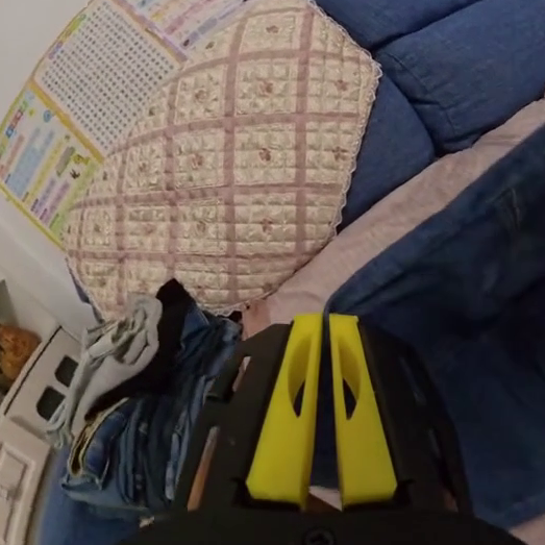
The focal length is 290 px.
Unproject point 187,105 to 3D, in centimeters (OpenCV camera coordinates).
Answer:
(-44.6, -83.0, 134.9)

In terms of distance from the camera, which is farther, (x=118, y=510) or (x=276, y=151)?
(x=276, y=151)

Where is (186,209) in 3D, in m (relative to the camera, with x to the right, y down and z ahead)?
(-0.442, -0.322, 1.482)

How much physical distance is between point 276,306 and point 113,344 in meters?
0.745

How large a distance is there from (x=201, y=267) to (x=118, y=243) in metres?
0.552

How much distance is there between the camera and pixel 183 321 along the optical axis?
1314 millimetres

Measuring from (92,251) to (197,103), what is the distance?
1024 mm

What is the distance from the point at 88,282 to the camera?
170.0 centimetres

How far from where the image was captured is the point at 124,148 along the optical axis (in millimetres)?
1506

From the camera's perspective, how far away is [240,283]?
1511 millimetres

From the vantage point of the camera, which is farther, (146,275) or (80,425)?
(146,275)

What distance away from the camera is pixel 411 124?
49.42 inches

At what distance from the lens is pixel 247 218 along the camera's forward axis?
1.390m

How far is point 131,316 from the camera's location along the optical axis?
1258mm

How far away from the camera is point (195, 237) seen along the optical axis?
4.913ft

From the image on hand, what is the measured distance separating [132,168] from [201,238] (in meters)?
0.561

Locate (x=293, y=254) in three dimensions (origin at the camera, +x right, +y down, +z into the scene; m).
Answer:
(0.099, -0.088, 1.437)

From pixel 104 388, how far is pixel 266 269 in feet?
2.949

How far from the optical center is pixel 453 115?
1171 millimetres

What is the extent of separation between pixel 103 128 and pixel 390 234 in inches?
92.93

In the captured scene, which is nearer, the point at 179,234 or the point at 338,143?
the point at 338,143
